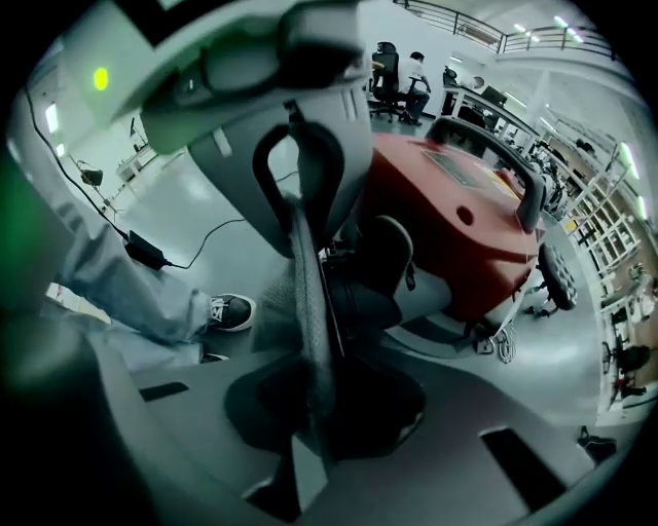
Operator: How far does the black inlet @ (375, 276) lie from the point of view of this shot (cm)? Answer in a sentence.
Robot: In this image, the depth of the black inlet @ (375, 276) is roughly 9.5 centimetres.
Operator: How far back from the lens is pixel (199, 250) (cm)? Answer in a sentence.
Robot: The range from the camera to pixel (199, 250) is 54.0 centimetres.
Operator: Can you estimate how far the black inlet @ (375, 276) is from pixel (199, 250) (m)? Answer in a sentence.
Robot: The vector from pixel (199, 250) to the black inlet @ (375, 276) has a length of 0.729 metres.
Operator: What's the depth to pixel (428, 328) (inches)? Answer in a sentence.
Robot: In this image, the depth of pixel (428, 328) is roughly 4.7 inches.
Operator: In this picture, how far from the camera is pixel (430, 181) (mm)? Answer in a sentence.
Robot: Pixel (430, 181) appears at a camera distance of 81 millimetres.
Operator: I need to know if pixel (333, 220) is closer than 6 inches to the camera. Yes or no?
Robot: Yes
